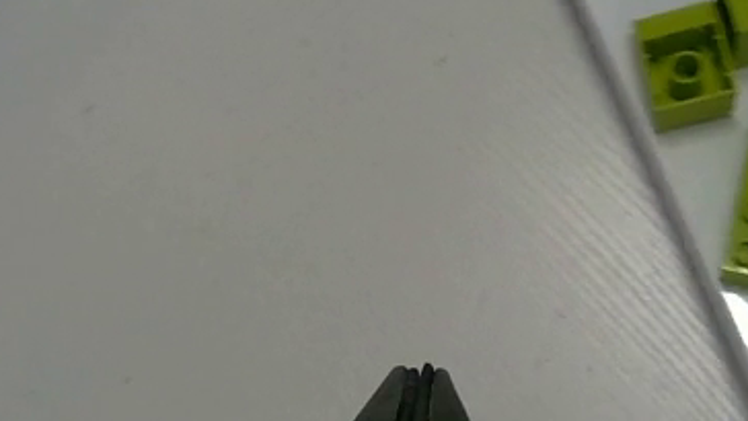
Is the lime-green brick at 685,58 narrow enough to fit between gripper fingers that open to 80 mm? Return a boolean.
true
Keeping the camera still, which direction would the lime-green brick at 685,58 have to move to be centred left-to-right in the image? Answer left or right.
left
